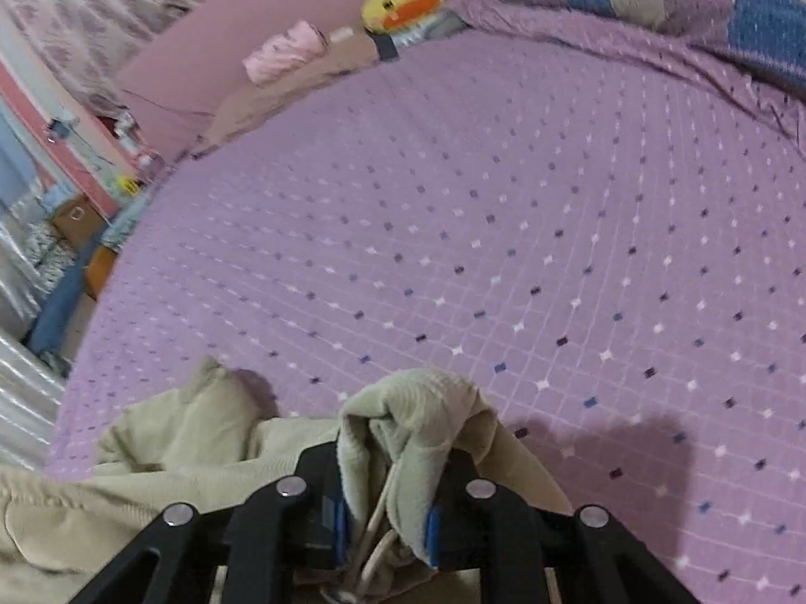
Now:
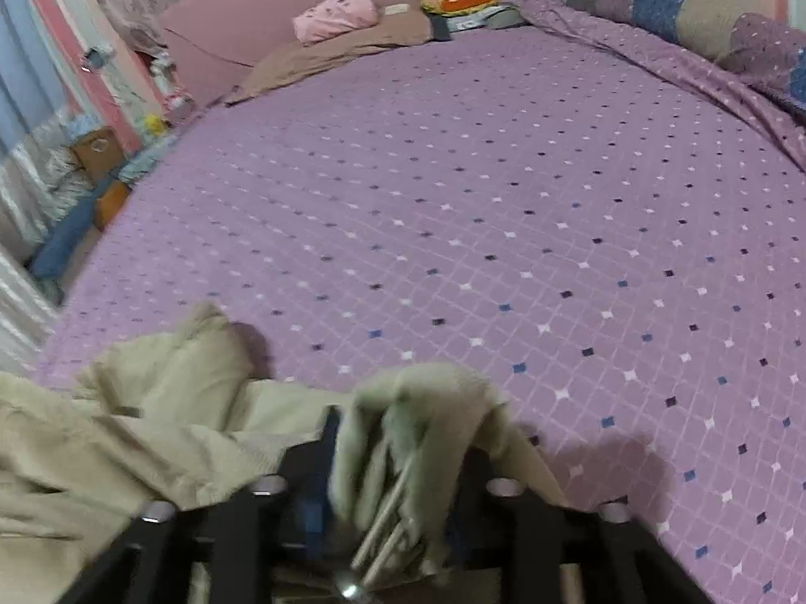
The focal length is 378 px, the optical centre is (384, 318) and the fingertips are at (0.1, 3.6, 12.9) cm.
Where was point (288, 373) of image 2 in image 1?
[292, 408]
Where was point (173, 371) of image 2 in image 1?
[187, 423]
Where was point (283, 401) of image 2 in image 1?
[291, 434]
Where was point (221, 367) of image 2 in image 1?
[230, 412]
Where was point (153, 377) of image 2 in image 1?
[170, 431]
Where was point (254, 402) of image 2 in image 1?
[265, 439]
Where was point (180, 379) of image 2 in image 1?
[195, 430]
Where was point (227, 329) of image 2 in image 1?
[230, 377]
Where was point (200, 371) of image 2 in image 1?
[212, 420]
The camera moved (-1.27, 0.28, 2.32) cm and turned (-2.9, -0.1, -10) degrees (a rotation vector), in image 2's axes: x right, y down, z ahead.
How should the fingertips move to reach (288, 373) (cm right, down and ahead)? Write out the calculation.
Same point in image 1: (292, 408)
Lens distortion: small
With the camera's turn undone = (292, 408) rotated by (2.9, 0.1, 10) degrees = (281, 371)
Shift in x = 281 - 288 = -7 px, too small to triangulate
Depth by eye ~ 30.0 cm
Right of the camera ~ -7.9 cm
Down from the camera ~ 4.5 cm
From the fingertips = (right, down, depth) - fingertips = (-7.9, 4.5, 30.0) - (0.1, 3.6, 12.9) = (-8.0, 0.9, 17.1) cm
Would the fingertips close on that exact spot? no
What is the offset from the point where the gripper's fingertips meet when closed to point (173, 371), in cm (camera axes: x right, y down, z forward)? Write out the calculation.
Same point in image 1: (187, 423)
Lens distortion: too large to triangulate
Depth by eye ~ 27.9 cm
Right of the camera ~ -17.7 cm
Down from the camera ~ 4.5 cm
From the fingertips = (right, down, depth) - fingertips = (-17.7, 4.5, 27.9) - (0.1, 3.6, 12.9) = (-17.8, 0.9, 15.0) cm
Would the fingertips close on that exact spot? no
